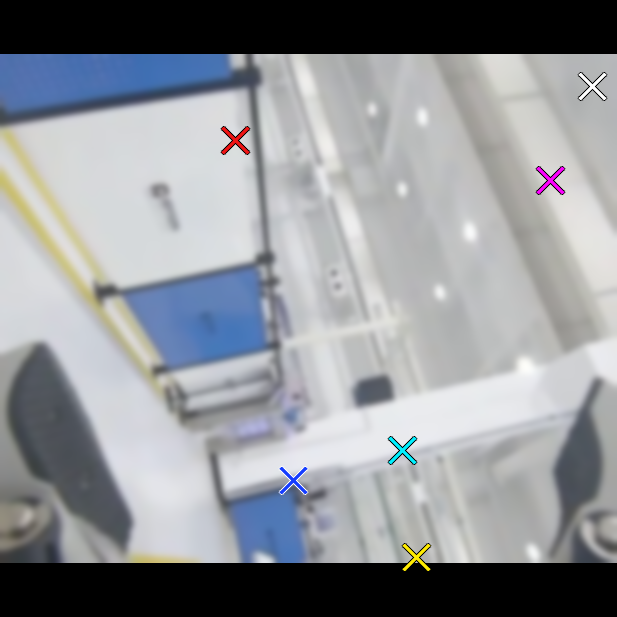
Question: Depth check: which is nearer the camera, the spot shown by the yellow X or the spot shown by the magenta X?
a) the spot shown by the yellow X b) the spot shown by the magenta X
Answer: b)

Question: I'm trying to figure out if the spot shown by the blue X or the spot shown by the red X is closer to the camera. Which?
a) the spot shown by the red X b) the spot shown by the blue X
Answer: a)

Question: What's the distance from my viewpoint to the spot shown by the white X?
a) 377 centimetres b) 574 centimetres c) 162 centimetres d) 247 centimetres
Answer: b)

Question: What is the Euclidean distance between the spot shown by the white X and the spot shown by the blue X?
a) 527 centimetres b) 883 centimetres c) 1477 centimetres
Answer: a)

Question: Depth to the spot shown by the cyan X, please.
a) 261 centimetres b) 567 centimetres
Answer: b)

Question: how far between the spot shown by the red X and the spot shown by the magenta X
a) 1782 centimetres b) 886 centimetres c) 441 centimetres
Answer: c)

